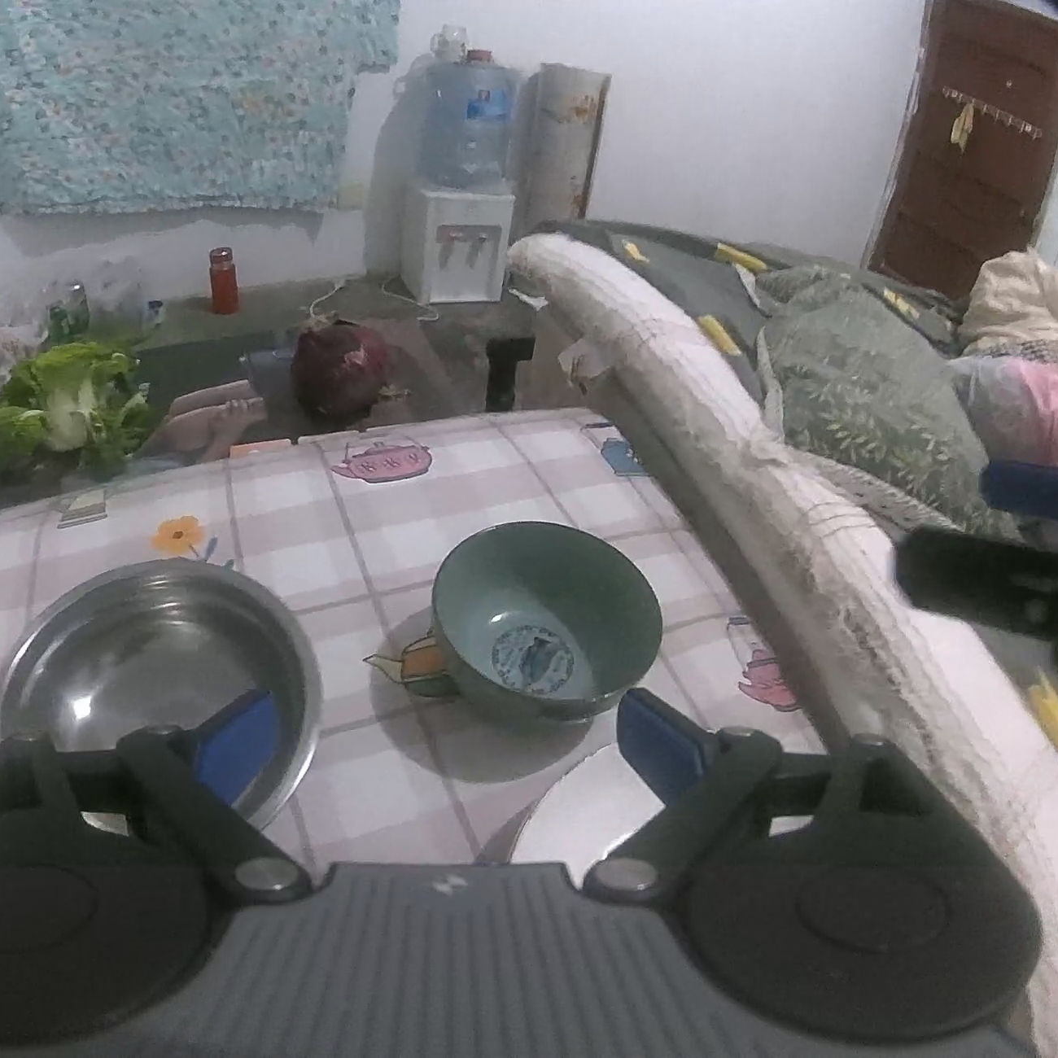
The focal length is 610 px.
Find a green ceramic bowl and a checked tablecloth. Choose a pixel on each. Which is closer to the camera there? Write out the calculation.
Green ceramic bowl: pixel (543, 627), depth ≈ 34.7 cm
Checked tablecloth: pixel (443, 504), depth ≈ 42.4 cm
Depths: 34.7 < 42.4
Closer to the camera: green ceramic bowl
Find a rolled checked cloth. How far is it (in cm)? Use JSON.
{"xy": [727, 424], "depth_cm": 43.0}
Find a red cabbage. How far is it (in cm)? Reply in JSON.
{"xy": [340, 374], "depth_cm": 52.5}
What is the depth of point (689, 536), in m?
0.429
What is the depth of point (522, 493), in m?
0.438
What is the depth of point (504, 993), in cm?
4.3
